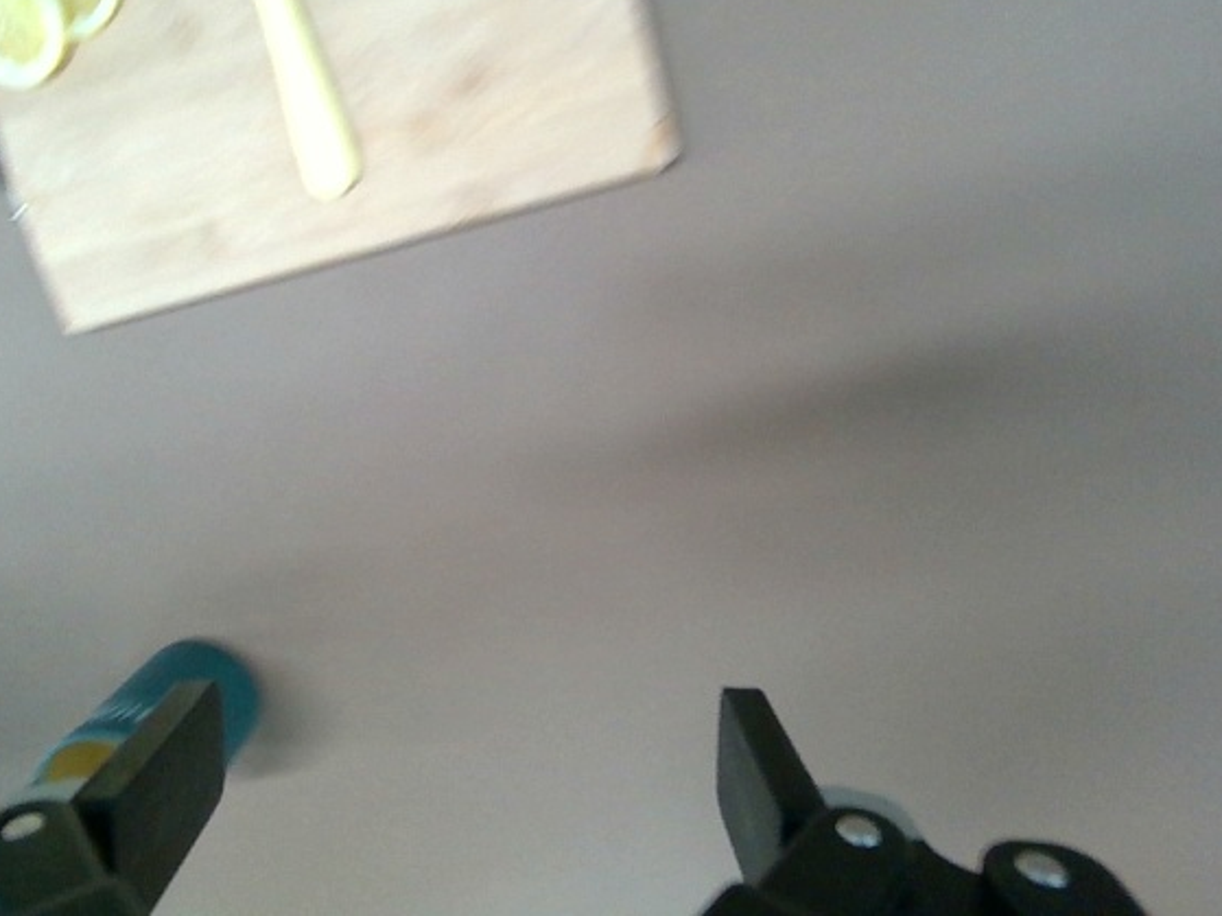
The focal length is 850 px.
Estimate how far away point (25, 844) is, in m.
0.10
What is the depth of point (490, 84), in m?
0.40
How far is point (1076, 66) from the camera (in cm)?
37.4
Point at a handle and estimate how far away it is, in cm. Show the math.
Location: (318, 119)
Endpoints: (278, 87), (328, 71)
Apparent size = sqrt((328 - 278)^2 + (87 - 71)^2) = 52 px
True size ≈ 2.6 cm
Depth = focal length * true size / apparent size = 850 * 2.6 / 52 = 42.5 cm
